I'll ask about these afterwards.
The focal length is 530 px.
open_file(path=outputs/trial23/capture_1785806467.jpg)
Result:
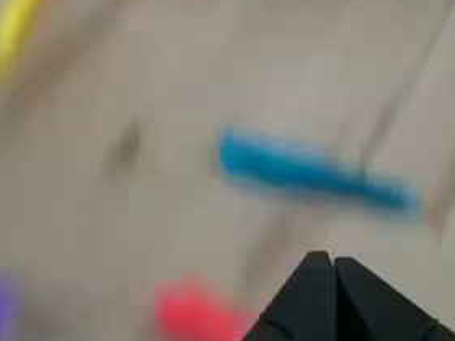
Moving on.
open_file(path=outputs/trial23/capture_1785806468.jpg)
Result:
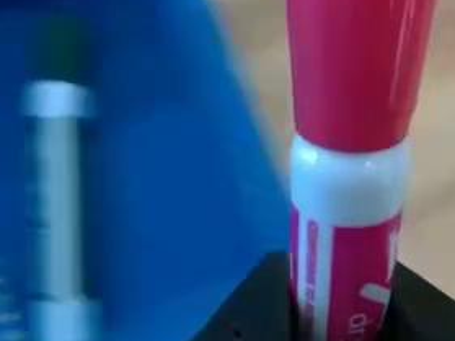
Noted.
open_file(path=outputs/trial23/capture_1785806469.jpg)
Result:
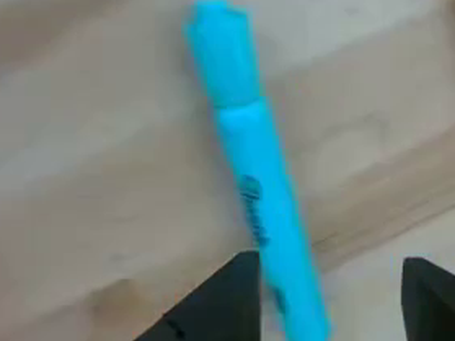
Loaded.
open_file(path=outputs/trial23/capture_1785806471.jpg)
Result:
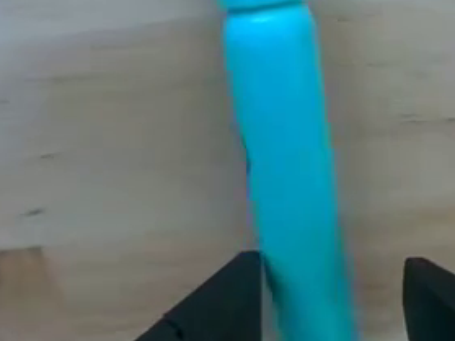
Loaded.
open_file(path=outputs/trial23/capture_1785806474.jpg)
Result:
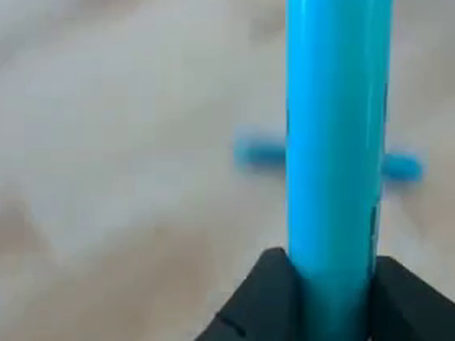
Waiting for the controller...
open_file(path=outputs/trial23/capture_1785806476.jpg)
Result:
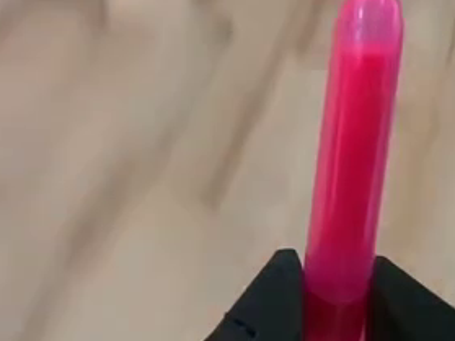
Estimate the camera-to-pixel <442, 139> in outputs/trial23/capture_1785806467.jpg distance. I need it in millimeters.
229 mm

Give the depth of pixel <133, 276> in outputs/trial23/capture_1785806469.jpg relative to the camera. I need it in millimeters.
176 mm

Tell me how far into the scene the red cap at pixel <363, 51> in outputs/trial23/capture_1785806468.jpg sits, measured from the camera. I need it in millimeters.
53 mm

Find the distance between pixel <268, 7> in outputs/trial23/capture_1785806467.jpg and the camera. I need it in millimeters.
235 mm

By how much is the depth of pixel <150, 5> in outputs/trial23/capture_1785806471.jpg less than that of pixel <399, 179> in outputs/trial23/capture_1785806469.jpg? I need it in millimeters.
84 mm

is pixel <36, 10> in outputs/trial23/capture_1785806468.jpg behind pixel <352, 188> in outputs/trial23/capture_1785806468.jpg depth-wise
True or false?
true

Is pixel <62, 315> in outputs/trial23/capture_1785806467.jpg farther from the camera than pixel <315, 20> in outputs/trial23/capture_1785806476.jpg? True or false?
false

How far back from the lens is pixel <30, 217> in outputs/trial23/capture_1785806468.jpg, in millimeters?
204 mm

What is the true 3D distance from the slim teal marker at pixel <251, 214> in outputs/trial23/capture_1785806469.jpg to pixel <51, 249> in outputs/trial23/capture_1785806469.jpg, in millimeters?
62 mm

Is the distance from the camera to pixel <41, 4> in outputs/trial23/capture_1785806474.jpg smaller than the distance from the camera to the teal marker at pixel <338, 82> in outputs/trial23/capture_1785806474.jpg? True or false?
false

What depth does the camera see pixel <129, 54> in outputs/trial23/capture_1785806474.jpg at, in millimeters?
246 mm

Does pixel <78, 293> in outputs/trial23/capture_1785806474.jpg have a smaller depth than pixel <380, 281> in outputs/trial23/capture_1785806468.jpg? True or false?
false

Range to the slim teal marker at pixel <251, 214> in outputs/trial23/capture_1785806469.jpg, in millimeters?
163 mm

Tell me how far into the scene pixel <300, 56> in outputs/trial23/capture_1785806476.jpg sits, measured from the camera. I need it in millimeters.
410 mm

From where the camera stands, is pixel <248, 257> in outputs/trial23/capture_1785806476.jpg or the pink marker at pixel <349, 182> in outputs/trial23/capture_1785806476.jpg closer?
the pink marker at pixel <349, 182> in outputs/trial23/capture_1785806476.jpg

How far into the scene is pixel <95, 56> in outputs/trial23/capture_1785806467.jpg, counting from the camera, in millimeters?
212 mm

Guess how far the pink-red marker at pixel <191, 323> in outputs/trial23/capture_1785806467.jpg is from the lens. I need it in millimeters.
174 mm

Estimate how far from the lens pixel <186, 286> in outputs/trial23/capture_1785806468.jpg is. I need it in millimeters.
202 mm

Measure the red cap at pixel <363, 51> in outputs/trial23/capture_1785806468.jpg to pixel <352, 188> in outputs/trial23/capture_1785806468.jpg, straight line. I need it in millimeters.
16 mm

